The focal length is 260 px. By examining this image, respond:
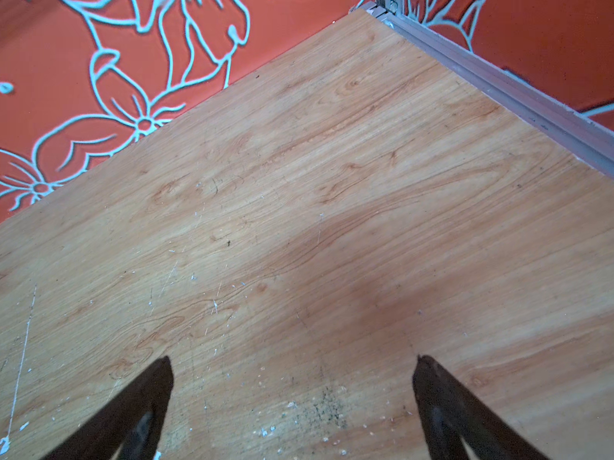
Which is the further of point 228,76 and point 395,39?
point 228,76

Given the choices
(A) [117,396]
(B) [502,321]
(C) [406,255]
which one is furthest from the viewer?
(C) [406,255]

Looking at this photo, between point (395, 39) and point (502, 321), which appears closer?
point (502, 321)

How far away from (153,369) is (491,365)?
0.590 ft

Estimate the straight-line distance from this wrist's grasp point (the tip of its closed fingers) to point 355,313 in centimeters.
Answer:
10.9

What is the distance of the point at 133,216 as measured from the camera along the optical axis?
1.085 ft

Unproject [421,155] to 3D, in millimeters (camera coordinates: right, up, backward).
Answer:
(104, 65, -242)

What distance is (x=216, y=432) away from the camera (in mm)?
186

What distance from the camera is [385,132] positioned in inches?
10.53

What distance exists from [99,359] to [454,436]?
299 mm

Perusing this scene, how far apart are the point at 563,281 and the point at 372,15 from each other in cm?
42.6

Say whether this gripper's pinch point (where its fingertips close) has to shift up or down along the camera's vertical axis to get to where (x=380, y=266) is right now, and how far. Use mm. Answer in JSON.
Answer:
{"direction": "up", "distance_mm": 22}

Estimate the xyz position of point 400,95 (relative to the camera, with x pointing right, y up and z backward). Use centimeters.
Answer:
(10.1, 13.9, -28.4)

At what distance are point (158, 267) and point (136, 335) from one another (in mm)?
65

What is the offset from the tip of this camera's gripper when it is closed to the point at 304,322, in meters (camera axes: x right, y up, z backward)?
(0.004, -0.020, -0.108)

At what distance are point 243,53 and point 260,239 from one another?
336mm

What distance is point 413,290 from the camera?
19.1cm

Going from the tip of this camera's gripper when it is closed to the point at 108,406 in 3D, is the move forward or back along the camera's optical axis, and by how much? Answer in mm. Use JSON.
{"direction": "back", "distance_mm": 27}

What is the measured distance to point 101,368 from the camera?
238mm

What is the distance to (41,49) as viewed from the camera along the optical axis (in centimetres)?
32.7

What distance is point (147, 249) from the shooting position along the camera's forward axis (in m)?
0.29

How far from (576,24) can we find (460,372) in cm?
29.8

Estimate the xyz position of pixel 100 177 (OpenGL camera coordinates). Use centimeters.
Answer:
(-34.0, 8.1, -40.3)

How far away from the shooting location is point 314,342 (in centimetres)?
19.5

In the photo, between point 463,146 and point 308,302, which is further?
point 463,146

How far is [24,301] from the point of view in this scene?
318mm

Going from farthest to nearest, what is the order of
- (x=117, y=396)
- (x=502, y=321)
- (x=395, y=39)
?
(x=395, y=39), (x=502, y=321), (x=117, y=396)
